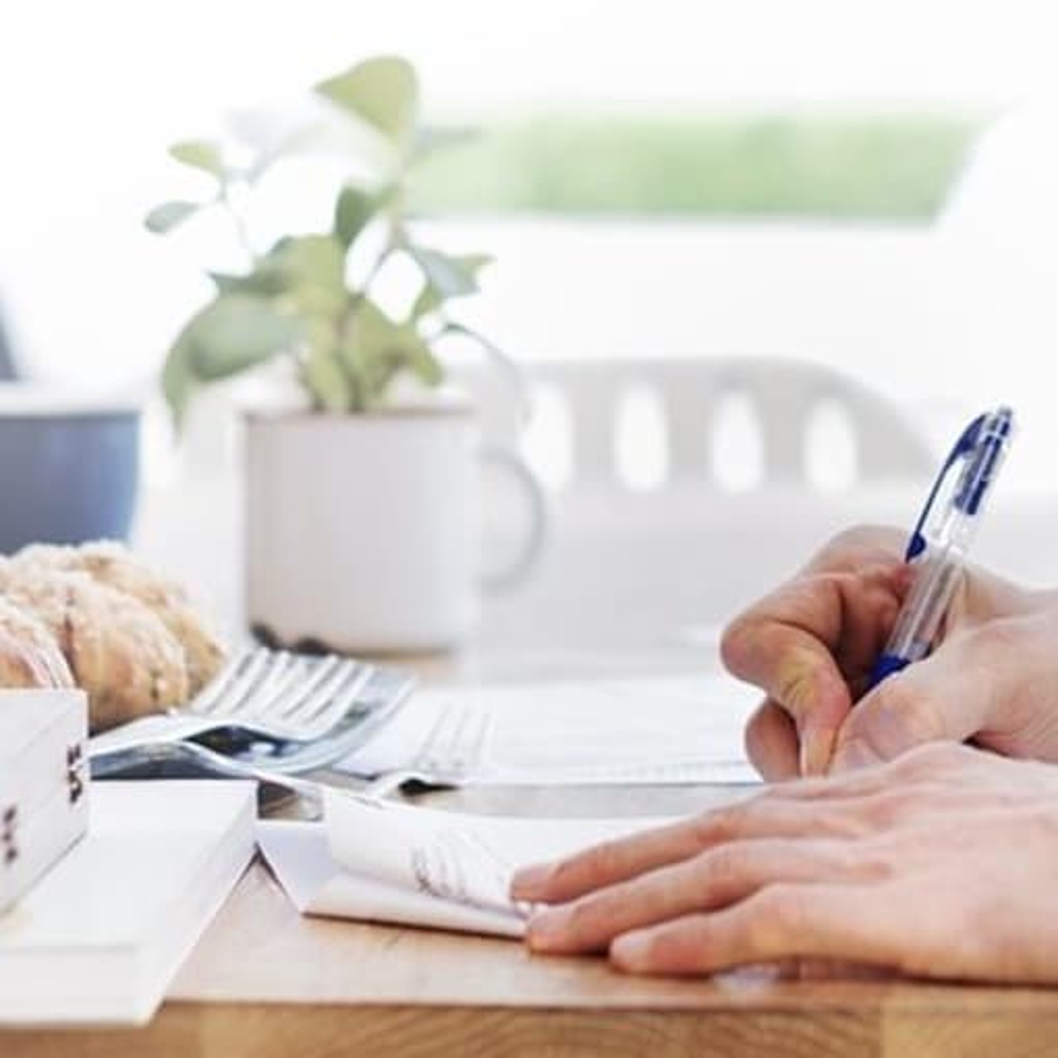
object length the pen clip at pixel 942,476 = 0.05 m
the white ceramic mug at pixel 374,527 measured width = 0.12 m
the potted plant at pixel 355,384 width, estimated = 0.14 m
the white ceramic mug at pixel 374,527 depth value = 1.44 m
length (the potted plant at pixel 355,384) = 0.24 m
